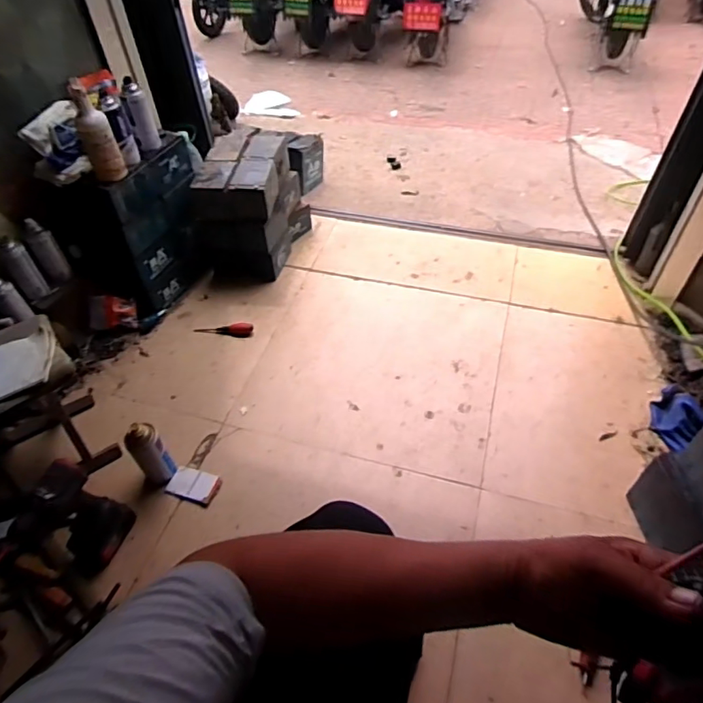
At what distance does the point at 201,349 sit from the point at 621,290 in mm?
1224

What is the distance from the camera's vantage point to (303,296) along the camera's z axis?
5.142 feet

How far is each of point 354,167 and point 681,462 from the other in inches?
67.18

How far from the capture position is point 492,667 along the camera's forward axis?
880 millimetres

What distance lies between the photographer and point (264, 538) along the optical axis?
425 mm

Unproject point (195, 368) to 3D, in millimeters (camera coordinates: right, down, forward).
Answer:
(-424, 47, 1390)

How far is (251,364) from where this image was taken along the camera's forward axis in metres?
1.38

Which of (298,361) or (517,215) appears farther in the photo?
(517,215)

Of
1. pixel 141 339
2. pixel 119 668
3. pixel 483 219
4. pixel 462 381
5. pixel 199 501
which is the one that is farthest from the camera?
pixel 483 219

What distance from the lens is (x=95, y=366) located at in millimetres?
1400

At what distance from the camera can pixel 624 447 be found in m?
1.16

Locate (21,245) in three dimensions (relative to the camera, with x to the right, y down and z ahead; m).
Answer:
(-0.814, -0.262, 1.268)

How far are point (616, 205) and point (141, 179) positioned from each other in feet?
5.43

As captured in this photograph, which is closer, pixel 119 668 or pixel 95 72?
pixel 119 668

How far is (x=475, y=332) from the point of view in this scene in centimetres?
142.1

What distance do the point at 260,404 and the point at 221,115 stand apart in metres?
1.44

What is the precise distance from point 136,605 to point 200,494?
2.713 ft

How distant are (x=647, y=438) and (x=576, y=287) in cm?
51.6

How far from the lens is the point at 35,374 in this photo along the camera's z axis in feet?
3.16

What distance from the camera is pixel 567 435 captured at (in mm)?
1189

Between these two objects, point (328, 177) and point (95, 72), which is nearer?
point (95, 72)

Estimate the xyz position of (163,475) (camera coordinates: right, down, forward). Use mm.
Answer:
(-409, 270, 1115)

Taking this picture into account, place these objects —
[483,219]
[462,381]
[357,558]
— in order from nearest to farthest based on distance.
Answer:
[357,558] < [462,381] < [483,219]
